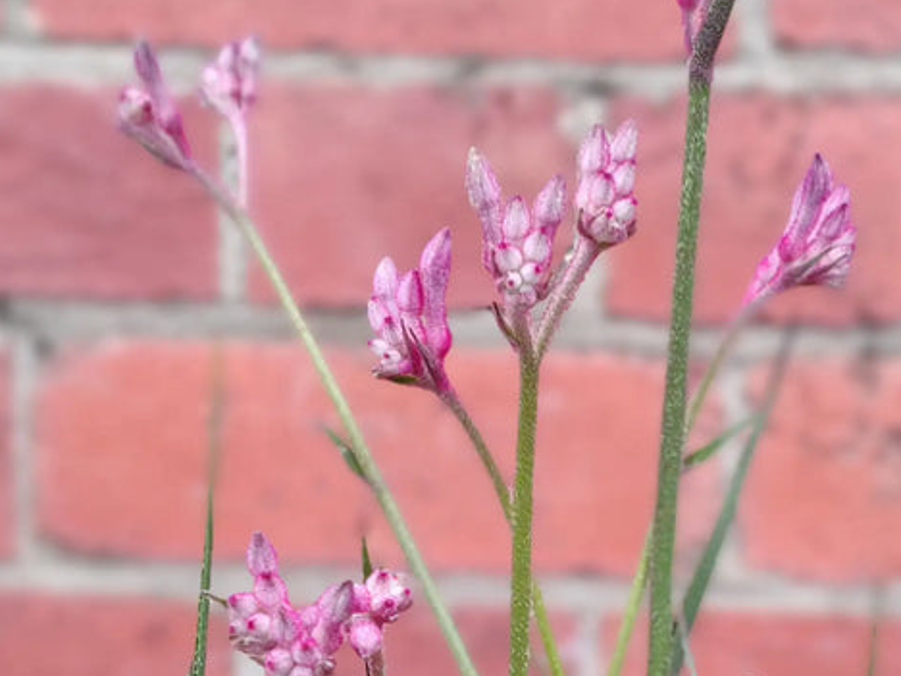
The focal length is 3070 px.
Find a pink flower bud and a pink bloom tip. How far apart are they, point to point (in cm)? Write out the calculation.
Pink flower bud: at (414, 316), depth: about 58.8 cm
Pink bloom tip: at (809, 237), depth: about 60.1 cm
Difference in the image plane: about 7.9 cm
Depth difference = 60.1 - 58.8 = 1.3 cm
Total distance = sqrt(difference in the image plane^2 + depth difference^2) = sqrt(7.9^2 + 1.3^2) = 8.0 cm
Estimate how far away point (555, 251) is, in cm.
57.7
